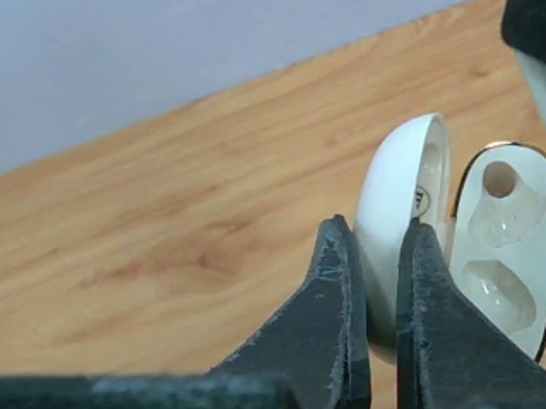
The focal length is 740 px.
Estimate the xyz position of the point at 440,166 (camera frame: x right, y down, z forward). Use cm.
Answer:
(3.5, -0.8, 15.0)

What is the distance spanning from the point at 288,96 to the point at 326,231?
0.520 metres

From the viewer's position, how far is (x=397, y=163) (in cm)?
14.5

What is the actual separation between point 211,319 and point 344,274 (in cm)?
44.1

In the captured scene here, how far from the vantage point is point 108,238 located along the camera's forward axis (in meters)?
0.595

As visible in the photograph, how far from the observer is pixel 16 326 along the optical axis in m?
0.565

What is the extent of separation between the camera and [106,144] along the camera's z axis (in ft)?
2.116

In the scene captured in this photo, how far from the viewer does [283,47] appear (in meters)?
0.650

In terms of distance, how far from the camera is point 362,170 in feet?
1.964

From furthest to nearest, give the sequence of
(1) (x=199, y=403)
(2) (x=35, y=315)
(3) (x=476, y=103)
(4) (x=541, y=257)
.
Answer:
(3) (x=476, y=103) → (2) (x=35, y=315) → (4) (x=541, y=257) → (1) (x=199, y=403)

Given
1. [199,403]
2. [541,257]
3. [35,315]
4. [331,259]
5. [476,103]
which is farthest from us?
[476,103]

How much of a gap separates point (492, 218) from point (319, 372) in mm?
78

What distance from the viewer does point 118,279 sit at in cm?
57.4

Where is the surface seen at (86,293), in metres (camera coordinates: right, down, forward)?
(-0.132, 0.063, 0.571)

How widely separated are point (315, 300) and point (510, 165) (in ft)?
0.207

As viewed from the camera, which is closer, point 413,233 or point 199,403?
point 199,403

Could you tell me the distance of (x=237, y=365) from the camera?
0.084 m

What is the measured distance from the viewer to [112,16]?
562 millimetres

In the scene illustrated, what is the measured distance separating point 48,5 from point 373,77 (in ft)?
0.887

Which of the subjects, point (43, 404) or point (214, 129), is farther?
point (214, 129)

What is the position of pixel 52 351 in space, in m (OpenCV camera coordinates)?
(-0.149, 0.100, 0.549)

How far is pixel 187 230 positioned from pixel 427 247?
47.2 centimetres

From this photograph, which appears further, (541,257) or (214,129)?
(214,129)
